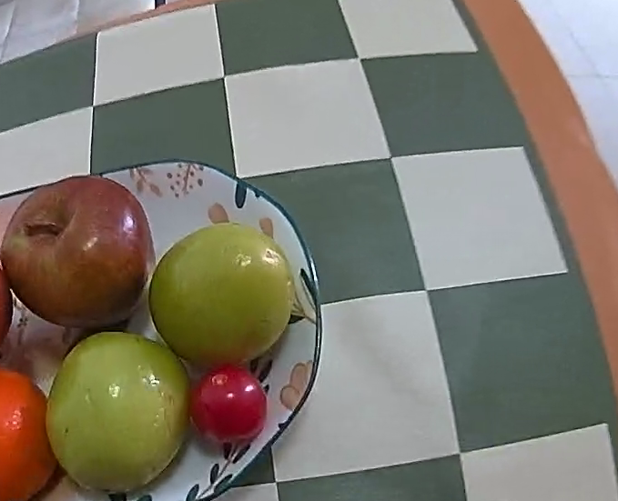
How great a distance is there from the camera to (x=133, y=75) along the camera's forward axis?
1.048 feet

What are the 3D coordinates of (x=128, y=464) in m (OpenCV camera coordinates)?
(-0.062, 0.072, 0.175)

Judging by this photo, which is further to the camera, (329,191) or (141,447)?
(329,191)

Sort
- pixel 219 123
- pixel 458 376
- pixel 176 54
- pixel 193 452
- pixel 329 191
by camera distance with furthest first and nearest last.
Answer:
pixel 176 54 > pixel 219 123 > pixel 329 191 > pixel 458 376 > pixel 193 452

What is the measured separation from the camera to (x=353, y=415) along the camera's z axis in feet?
0.747

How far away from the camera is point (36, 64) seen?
333 millimetres

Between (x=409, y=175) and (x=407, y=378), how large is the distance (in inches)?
4.09

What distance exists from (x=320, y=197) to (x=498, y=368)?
0.381ft

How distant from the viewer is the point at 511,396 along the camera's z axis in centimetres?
22.9

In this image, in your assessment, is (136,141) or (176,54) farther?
(176,54)

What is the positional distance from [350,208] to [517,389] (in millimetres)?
115

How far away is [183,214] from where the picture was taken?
0.844 feet

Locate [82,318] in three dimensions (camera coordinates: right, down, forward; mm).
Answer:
(-87, 25, 203)

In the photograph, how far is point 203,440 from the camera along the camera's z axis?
8.23 inches

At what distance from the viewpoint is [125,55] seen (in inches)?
12.92

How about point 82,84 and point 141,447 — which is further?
point 82,84

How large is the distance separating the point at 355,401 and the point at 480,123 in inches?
6.58

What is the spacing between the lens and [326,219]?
270 millimetres

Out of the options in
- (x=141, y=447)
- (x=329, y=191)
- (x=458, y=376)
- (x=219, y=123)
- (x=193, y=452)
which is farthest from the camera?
(x=219, y=123)

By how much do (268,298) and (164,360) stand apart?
43mm

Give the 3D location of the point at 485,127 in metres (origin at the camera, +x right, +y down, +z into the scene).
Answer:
(0.097, -0.070, 0.293)

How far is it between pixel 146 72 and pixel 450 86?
177mm

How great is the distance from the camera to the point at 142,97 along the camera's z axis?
31.1 cm
